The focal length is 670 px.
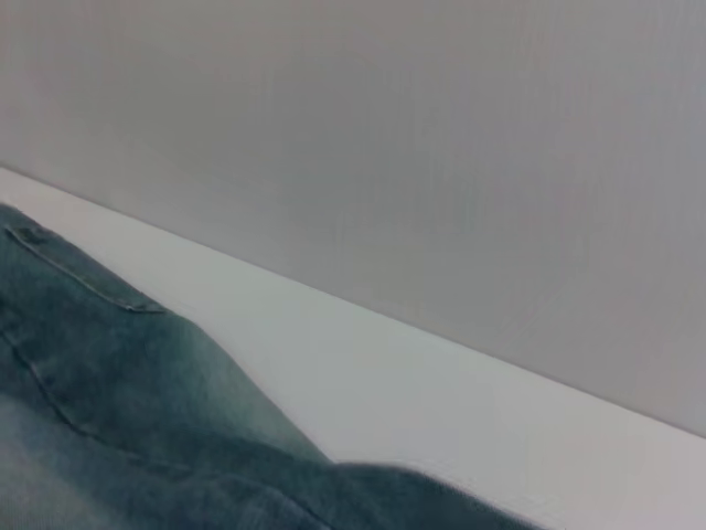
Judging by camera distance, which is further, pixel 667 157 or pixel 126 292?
pixel 126 292

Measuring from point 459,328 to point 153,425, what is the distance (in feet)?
0.641

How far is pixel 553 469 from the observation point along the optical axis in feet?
1.167

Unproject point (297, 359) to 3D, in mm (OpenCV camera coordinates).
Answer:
(-39, 58, 417)

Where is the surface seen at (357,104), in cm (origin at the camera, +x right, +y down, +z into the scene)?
(-0.1, -9.6, 39.5)

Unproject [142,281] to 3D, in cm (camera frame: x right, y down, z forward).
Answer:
(-15.5, 1.0, 47.8)

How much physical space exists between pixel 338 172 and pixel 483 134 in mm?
102

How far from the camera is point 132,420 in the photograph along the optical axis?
1.205ft

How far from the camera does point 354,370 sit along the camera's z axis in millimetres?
411

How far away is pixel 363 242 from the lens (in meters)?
0.441

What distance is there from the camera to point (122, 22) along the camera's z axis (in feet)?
1.502

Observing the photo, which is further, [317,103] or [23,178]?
[23,178]

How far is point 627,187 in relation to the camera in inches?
13.44

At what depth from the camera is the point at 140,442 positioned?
35.7 centimetres

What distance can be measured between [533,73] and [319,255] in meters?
0.195

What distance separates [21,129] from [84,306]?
22.4cm

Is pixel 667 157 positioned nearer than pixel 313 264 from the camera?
Yes

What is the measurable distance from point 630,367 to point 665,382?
0.78 inches

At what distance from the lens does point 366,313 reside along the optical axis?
46.3 cm

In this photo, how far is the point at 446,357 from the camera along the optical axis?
0.428 m

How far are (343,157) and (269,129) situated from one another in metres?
0.056
